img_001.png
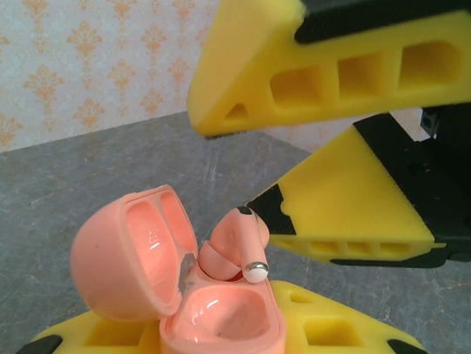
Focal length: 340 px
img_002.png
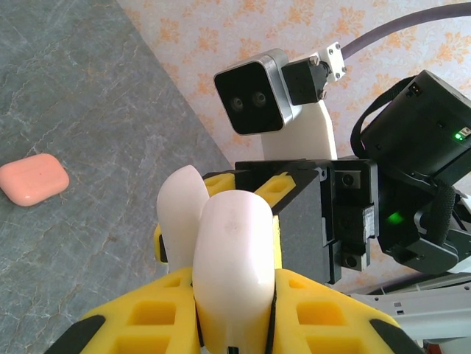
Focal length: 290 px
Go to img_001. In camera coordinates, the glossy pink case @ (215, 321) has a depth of 67 mm.
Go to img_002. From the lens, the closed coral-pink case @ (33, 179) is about 279 mm away.
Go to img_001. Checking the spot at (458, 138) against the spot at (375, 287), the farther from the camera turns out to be the spot at (375, 287).
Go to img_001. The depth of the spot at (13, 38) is 452 mm.
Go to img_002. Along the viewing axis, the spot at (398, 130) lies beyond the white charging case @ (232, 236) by 121 mm.
